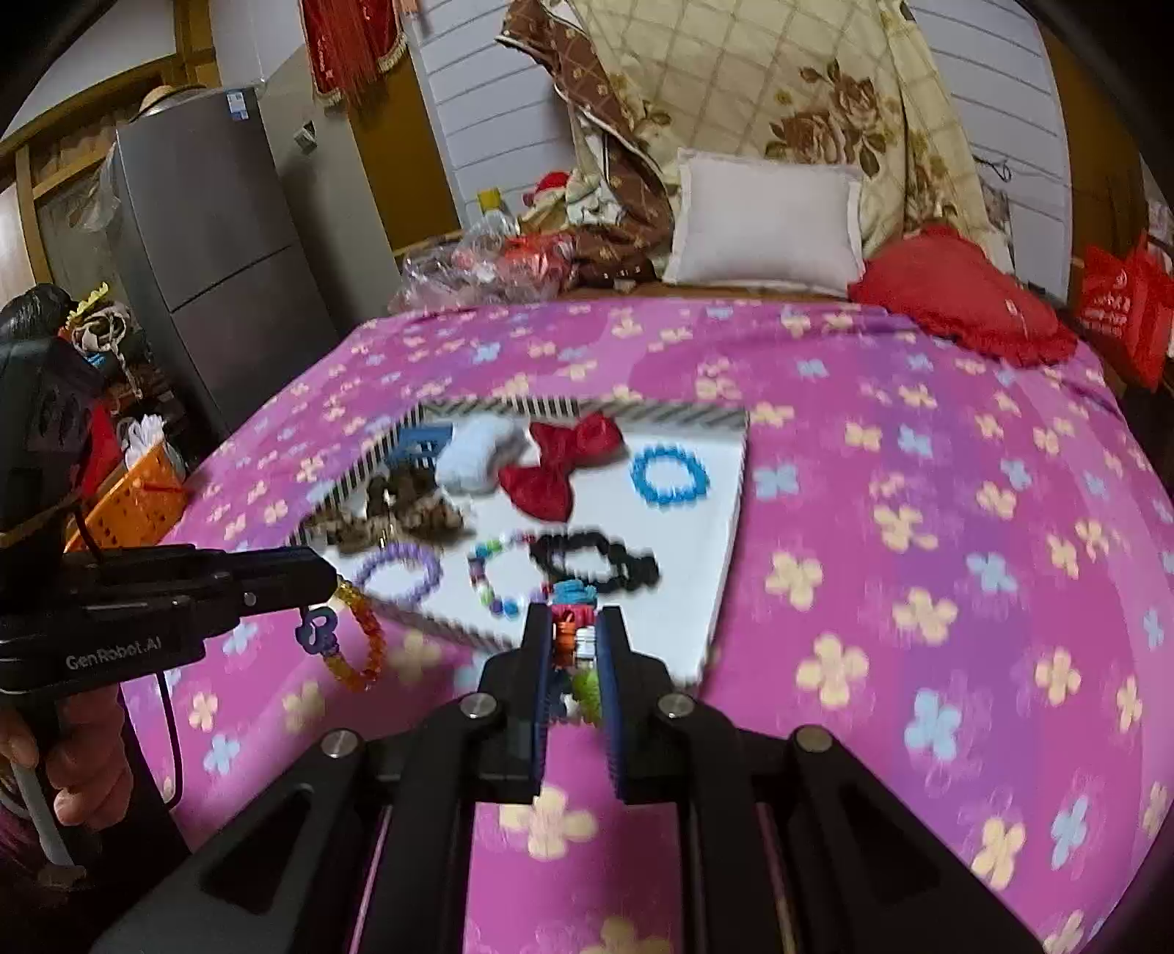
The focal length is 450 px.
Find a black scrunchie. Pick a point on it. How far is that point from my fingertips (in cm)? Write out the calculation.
Where the fingertips would meet: at (570, 626), depth ≈ 12.9 cm
Black scrunchie: at (633, 571), depth ≈ 26.0 cm
Forward = object depth - fingertip depth = 26.0 - 12.9 = 13.1 cm
Right of the fingertips ≈ 3.8 cm
Down from the fingertips ≈ 0.4 cm
Straight-line distance = sqrt(forward^2 + right^2 + down^2) = sqrt(13.1^2 + 3.8^2 + 0.4^2) = 13.6 cm
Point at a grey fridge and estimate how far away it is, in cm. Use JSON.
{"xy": [226, 303], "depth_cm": 97.9}
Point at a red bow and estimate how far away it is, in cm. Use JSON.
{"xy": [540, 492], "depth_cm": 33.4}
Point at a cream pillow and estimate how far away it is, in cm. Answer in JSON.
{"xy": [760, 223], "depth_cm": 69.2}
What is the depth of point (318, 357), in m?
1.359
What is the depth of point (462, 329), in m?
0.754
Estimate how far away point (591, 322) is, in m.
0.633
